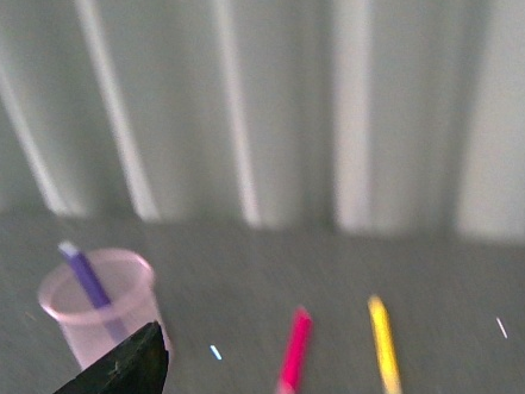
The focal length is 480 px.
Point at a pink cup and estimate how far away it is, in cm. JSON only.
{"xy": [125, 274], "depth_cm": 43.5}
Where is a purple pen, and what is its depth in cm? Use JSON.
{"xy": [74, 256], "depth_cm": 40.1}
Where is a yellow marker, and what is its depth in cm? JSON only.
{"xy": [381, 327], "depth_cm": 47.4}
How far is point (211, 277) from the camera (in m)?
0.572
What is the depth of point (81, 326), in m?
0.371
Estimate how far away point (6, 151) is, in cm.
70.7
